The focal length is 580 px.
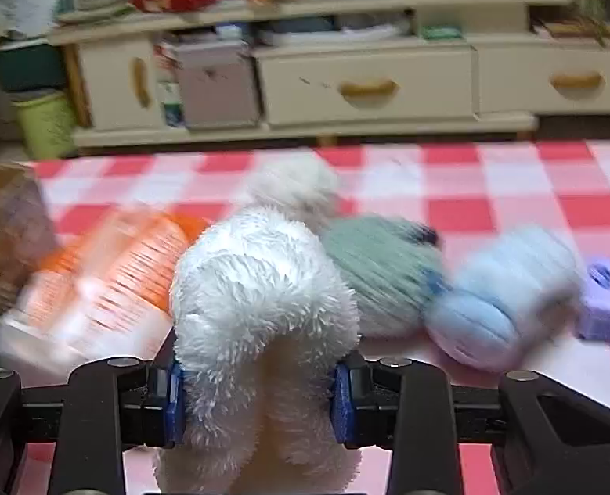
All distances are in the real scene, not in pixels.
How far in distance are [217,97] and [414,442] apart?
1.43 m

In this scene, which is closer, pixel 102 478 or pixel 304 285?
pixel 102 478

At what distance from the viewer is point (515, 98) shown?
4.272 feet

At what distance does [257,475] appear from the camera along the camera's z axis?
123 mm

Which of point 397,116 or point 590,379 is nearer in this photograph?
point 590,379

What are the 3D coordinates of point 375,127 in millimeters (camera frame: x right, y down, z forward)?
(173, -292, 1401)

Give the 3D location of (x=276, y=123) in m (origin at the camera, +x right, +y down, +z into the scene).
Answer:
(-0.072, -0.311, 1.443)

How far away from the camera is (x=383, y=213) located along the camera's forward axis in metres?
0.43

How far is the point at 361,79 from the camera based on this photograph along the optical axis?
4.404 ft

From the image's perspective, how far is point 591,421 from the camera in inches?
3.09

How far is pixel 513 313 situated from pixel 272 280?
18.4cm

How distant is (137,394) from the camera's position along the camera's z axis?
97 mm

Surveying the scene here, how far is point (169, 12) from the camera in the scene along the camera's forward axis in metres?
1.35

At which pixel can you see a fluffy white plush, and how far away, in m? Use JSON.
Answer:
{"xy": [265, 295], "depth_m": 0.107}

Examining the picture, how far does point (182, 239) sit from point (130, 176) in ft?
0.83

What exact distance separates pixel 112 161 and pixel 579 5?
1174mm

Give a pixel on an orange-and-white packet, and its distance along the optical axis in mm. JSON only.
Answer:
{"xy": [112, 288], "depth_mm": 269}

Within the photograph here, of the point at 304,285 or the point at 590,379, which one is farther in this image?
the point at 590,379

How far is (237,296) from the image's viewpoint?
10.7cm
